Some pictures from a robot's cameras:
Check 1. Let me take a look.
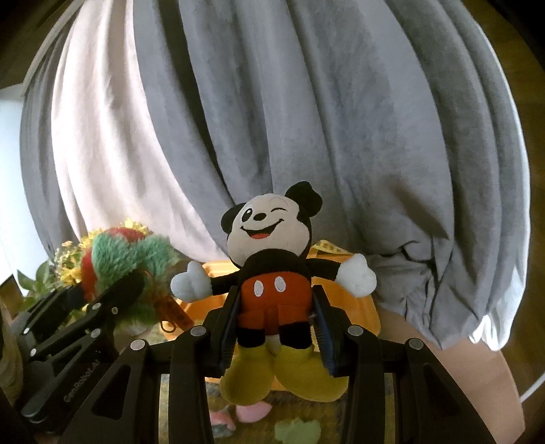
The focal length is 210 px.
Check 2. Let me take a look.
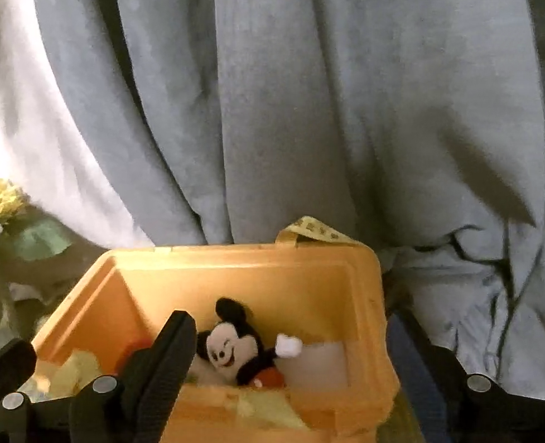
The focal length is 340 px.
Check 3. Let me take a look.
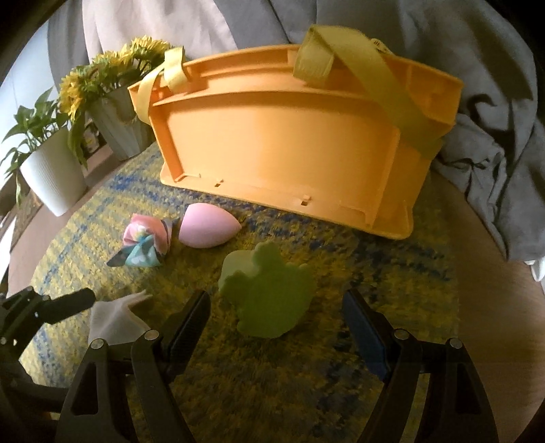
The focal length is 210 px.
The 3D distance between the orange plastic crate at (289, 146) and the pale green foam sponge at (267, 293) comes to 105 mm.
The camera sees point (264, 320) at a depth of 111 mm.
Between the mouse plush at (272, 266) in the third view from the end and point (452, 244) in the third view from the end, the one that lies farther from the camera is point (452, 244) in the third view from the end.
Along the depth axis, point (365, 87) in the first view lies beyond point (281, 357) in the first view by 137 mm.
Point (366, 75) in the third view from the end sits 212 mm from the camera.
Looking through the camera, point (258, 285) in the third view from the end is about 106 mm away.
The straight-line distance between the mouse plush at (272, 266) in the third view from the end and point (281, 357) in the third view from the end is 48 mm.
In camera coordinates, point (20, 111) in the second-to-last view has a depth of 364 mm.
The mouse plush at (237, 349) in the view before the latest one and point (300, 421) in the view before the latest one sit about 170 mm from each other.
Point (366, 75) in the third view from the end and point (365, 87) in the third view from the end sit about 19 mm from each other.
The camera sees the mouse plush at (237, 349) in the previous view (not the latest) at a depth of 327 mm.
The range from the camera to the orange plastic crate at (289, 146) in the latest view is 149 mm.
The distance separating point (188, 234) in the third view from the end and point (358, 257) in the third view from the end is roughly 452 mm.
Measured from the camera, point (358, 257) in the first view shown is 117 mm away.
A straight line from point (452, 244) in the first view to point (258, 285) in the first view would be 327 mm long.
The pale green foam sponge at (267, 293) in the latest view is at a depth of 113 mm.
